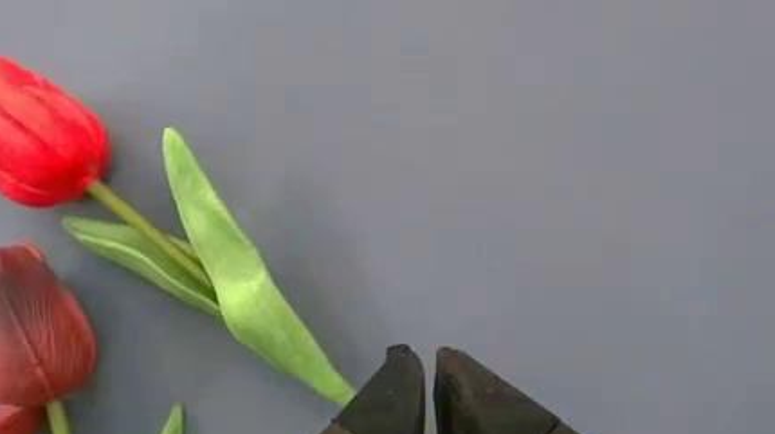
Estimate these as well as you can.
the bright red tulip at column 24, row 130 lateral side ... Left.
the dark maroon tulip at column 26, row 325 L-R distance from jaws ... 10.7 cm to the left.
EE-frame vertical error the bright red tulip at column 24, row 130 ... 3.7 cm up.
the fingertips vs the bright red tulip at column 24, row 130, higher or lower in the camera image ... Lower.
